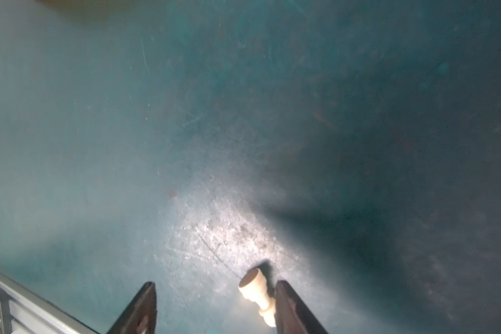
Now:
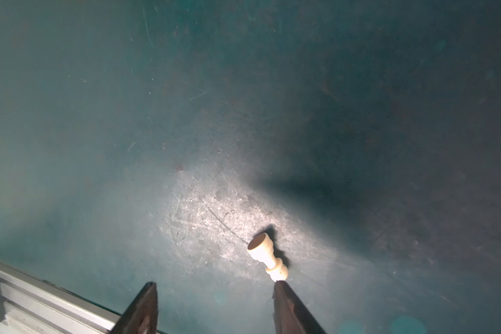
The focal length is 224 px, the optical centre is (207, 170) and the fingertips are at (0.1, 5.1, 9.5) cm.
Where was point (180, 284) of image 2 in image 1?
[173, 317]
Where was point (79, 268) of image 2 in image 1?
[78, 291]
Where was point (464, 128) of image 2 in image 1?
[477, 160]
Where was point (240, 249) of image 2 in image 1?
[233, 284]
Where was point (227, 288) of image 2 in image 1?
[220, 326]
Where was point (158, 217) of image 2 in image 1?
[152, 244]
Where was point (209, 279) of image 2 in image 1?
[202, 315]
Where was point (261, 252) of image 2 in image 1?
[253, 290]
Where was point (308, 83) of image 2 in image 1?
[300, 109]
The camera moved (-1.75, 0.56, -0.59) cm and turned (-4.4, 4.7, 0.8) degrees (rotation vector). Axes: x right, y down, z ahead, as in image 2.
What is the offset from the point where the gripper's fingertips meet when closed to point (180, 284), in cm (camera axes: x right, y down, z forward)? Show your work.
In image 1: (173, 317)
Lens distortion: small
With the camera's turn undone = (173, 317) rotated by (4.4, -4.7, -0.8) degrees = (158, 296)
Shift in x = 158 - 180 = -22 px
Pixels from centre = 158 - 207 = -49 px
Depth = (focal length * move right - pixels from centre * move ahead) / shift = (224 * (-1.75) - (-49) * (-0.59)) / (-22) = (-392 - 28.91) / (-22) = -420.91 / (-22) = 19.1 cm
Right of the camera: about -2.3 cm
Down from the camera: about 9.1 cm
Offset = (right, down, depth) - fingertips = (-2.3, 9.1, 19.1) - (0.1, 5.1, 9.5) = (-2.4, 4.0, 9.6) cm
Between the fingers? no
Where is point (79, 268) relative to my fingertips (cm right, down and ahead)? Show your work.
In image 1: (78, 291)
Lens distortion: small
With the camera's turn undone = (78, 291) rotated by (4.4, -4.7, -0.8) degrees = (60, 277)
Shift in x = 60 - 79 = -19 px
Pixels from centre = 60 - 207 = -147 px
Depth = (focal length * move right - pixels from centre * move ahead) / shift = (224 * (-1.75) - (-147) * (-0.59)) / (-19) = (-392 - 86.73) / (-19) = -478.73 / (-19) = 25.2 cm
Right of the camera: about -14.5 cm
Down from the camera: about 10.3 cm
Offset = (right, down, depth) - fingertips = (-14.5, 10.3, 25.2) - (0.1, 5.1, 9.5) = (-14.6, 5.2, 15.7) cm
Between the fingers? no
